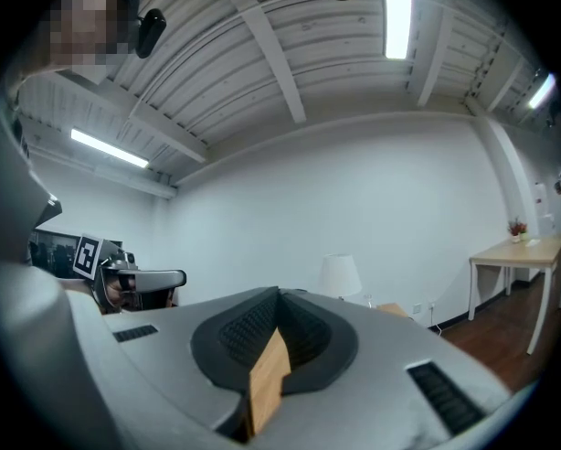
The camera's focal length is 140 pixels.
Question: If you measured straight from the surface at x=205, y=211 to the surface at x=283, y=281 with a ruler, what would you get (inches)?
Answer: It's about 53.4 inches.

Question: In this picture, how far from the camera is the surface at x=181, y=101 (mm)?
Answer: The surface at x=181, y=101 sits about 946 millimeters away.

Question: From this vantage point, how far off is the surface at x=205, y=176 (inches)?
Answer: Approximately 71.8 inches.

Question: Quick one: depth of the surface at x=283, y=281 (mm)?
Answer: Roughly 1264 millimeters from the viewpoint.

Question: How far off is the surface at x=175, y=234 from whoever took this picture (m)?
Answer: About 1.974 meters.

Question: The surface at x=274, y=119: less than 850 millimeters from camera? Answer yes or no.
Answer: no

